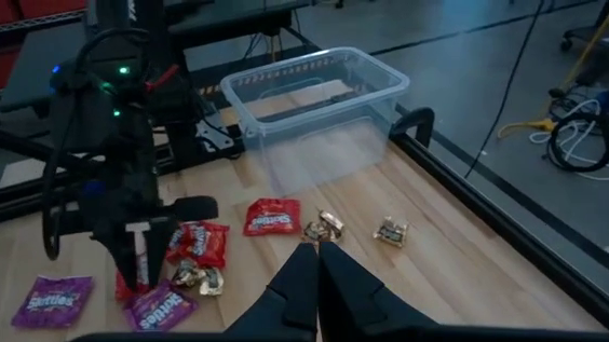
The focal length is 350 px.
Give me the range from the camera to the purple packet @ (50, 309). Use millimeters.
443 millimeters.
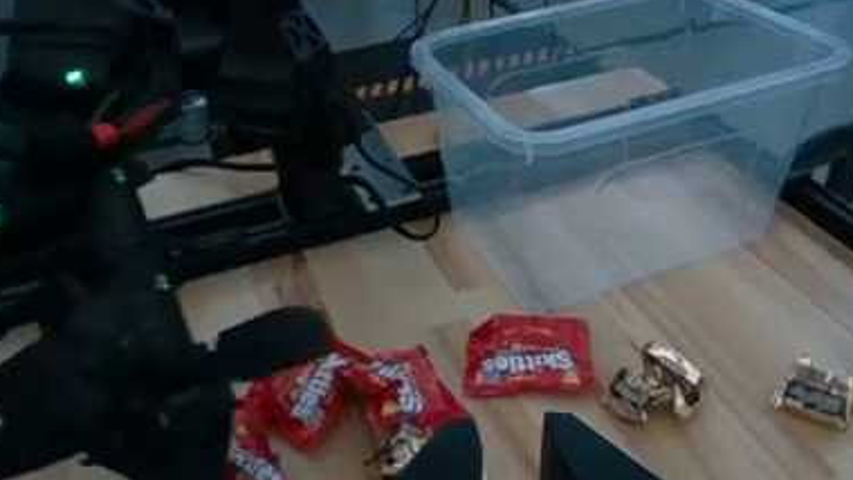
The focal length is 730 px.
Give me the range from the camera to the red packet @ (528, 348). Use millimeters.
480 millimeters.
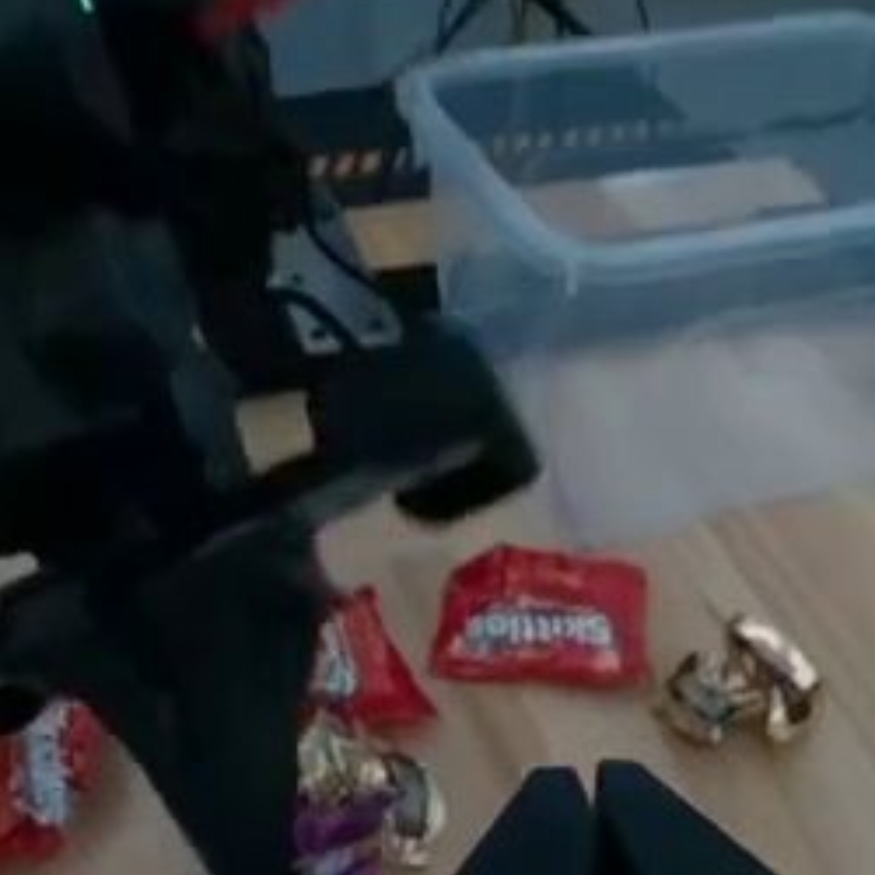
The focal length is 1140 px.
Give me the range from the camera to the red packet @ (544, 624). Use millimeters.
447 millimeters.
